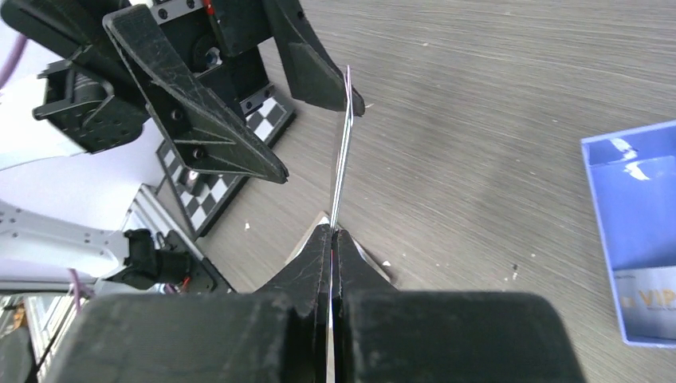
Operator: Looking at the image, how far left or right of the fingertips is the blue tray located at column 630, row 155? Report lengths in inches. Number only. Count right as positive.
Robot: 10.9
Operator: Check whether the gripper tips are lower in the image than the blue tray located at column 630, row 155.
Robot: yes
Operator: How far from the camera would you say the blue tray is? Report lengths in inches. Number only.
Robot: 12.7
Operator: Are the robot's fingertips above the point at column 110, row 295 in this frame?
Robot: yes
